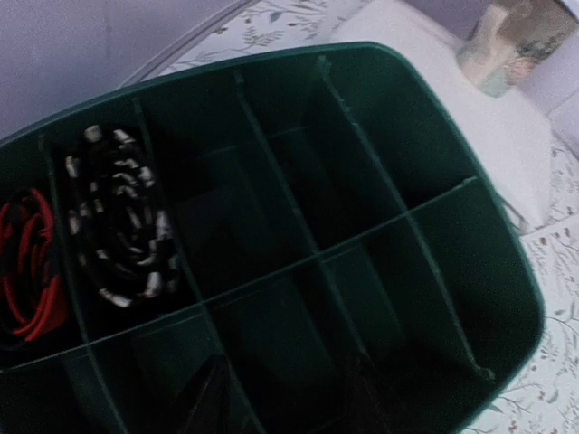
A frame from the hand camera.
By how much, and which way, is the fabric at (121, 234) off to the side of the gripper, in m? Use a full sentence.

Compared with the fingertips, the fabric at (121, 234) sits off to the side by 0.087 m to the left.

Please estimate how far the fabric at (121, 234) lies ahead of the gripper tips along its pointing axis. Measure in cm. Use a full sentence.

The fabric at (121, 234) lies ahead of the gripper tips, along the gripper axis, by 6.4 cm.

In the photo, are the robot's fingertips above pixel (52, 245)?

No.

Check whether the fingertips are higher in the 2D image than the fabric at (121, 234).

No.

